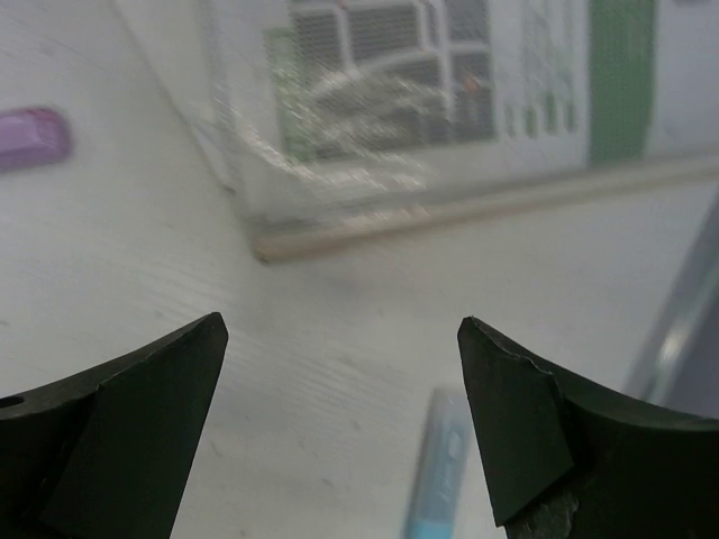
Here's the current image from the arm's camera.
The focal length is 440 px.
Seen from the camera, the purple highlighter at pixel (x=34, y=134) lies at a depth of 18.9 cm.
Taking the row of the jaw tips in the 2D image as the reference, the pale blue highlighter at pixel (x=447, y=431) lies below it.
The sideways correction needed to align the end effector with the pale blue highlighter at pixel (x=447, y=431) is 5.8 cm to the right.
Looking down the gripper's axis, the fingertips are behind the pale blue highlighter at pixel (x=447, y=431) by 1.0 cm.
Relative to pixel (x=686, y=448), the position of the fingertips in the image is higher.
